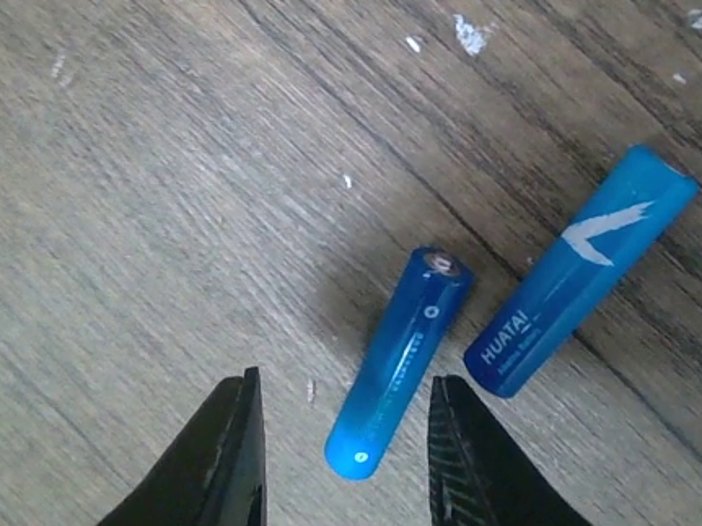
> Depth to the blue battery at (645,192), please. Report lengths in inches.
Around 3.3 in.
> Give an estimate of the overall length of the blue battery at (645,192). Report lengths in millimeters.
Around 42 mm.
